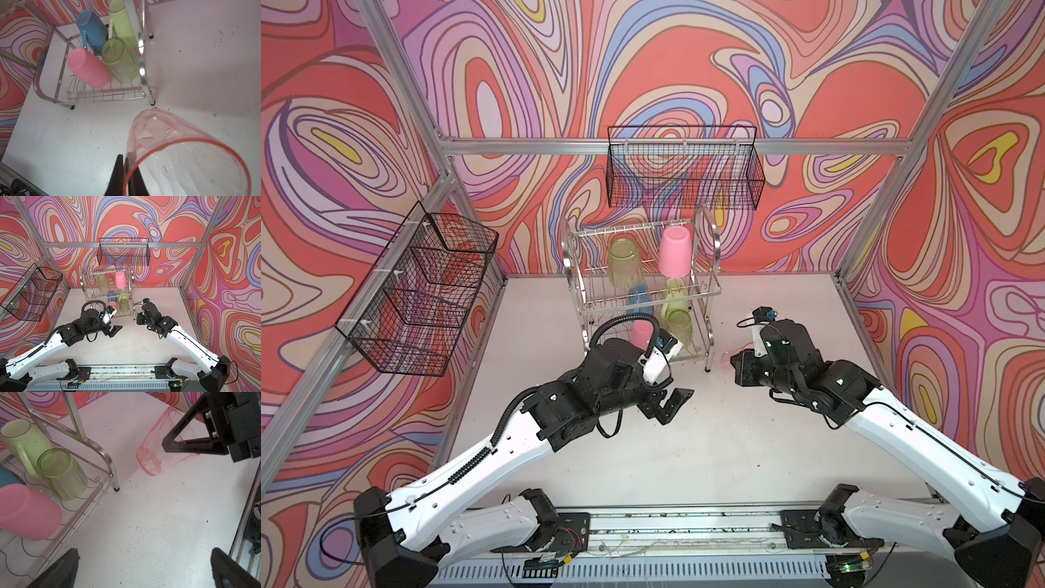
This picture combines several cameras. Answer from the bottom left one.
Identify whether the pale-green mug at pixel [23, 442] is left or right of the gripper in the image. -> Left.
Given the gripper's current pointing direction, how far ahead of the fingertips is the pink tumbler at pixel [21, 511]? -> Approximately 4.1 inches.
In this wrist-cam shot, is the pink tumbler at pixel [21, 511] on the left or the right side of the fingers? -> Left.
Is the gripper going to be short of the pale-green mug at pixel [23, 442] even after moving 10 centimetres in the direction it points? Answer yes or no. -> Yes.
